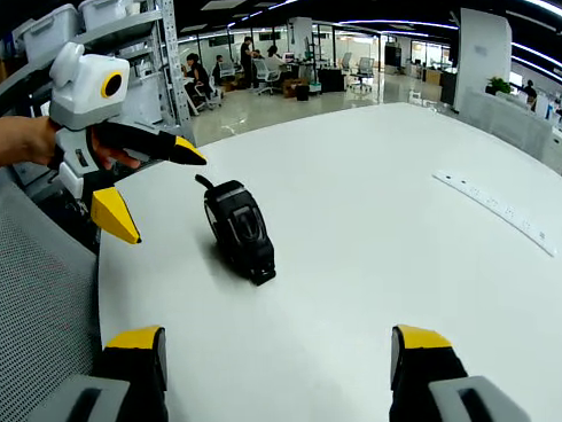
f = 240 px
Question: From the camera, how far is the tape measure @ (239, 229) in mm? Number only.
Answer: 228

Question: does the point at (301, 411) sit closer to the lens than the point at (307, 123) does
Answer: yes

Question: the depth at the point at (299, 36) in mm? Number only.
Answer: 4936

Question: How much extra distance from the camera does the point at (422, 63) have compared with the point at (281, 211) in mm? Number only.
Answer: 4173

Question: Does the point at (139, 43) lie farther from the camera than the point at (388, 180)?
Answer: yes

